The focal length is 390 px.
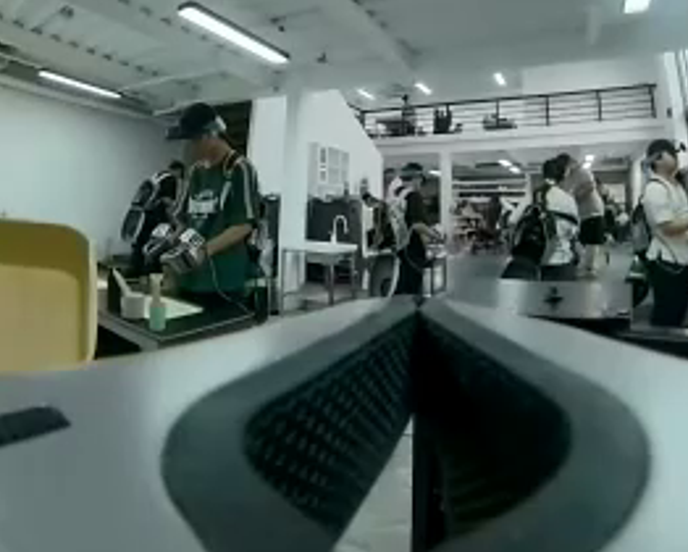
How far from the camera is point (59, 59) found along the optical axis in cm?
404.7

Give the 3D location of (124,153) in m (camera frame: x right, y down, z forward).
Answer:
(-3.213, -1.521, 5.378)

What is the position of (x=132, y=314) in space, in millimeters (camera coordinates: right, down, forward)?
(-781, 178, 1518)

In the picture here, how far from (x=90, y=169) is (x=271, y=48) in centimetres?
362.7

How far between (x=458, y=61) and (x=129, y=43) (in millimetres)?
3587

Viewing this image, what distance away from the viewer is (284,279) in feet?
15.17

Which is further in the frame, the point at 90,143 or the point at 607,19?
the point at 90,143

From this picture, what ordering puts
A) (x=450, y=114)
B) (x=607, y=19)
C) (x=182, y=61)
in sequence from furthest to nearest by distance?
(x=450, y=114) → (x=182, y=61) → (x=607, y=19)

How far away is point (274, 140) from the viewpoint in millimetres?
4862

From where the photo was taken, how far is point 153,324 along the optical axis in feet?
4.75

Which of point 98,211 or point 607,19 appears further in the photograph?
point 98,211

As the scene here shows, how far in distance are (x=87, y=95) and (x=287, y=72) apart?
2893 mm

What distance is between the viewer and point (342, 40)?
129.18 inches

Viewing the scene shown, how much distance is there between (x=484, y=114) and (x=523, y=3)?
2.67 m

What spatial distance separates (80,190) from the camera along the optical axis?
16.688 ft

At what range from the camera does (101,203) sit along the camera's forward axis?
533.9cm

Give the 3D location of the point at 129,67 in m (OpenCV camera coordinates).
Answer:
(-2.865, -2.397, 4.415)

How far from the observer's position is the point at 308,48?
354.5 centimetres

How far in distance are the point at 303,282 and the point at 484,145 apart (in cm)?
295.1

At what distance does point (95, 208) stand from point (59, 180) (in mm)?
633

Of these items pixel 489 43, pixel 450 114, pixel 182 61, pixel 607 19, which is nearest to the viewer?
pixel 607 19

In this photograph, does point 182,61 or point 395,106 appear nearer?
point 182,61

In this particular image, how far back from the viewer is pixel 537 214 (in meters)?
2.47
